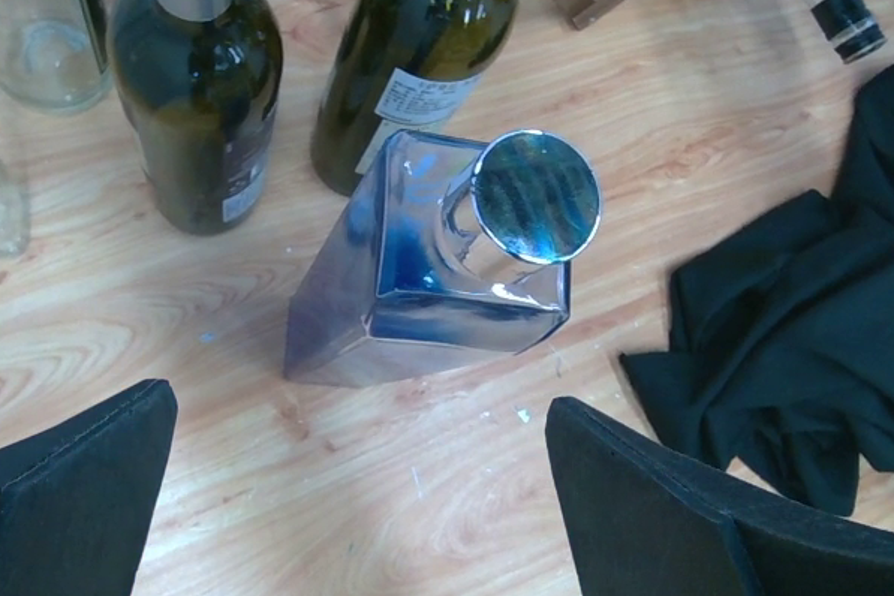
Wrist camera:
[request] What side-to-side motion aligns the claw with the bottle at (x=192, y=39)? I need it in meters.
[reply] 0.066 meters left.
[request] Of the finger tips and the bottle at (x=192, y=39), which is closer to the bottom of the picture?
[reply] The finger tips.
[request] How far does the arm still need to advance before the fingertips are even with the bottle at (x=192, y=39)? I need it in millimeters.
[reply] 155 millimeters.
